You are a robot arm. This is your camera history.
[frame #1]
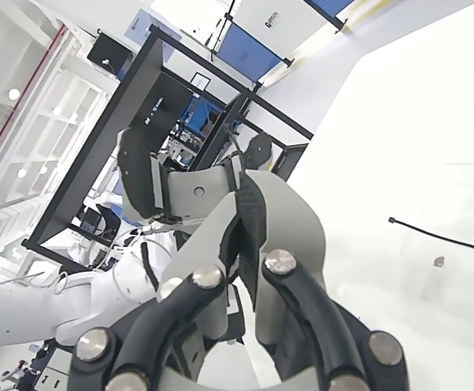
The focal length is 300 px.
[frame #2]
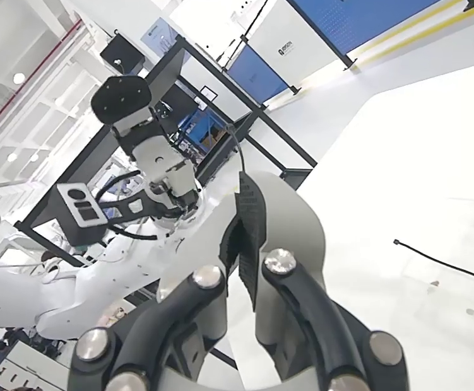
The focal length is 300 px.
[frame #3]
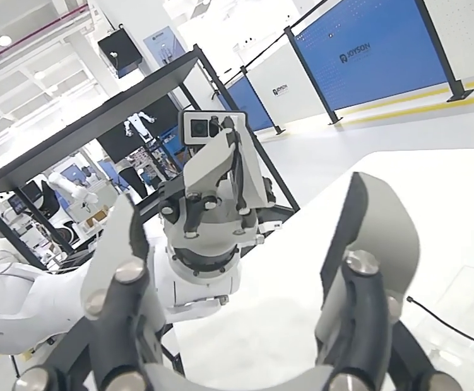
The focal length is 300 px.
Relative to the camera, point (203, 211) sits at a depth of 218 millimeters.
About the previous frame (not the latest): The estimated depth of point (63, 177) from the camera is 836 millimeters.
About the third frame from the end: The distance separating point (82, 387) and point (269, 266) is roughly 48 millimeters.
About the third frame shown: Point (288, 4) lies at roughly 4840 millimeters from the camera.
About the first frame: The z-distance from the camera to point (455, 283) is 249 millimeters.
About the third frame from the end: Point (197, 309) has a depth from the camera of 78 millimeters.
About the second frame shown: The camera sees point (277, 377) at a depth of 363 millimeters.
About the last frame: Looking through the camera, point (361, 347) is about 66 millimeters away.
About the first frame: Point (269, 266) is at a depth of 82 millimeters.
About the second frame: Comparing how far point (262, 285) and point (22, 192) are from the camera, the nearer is point (262, 285).
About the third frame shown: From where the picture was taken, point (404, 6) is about 1997 millimeters away.
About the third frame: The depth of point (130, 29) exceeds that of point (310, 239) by 2394 millimeters.
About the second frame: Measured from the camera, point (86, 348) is 71 millimeters away.
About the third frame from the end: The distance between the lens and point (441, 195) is 304 millimeters.
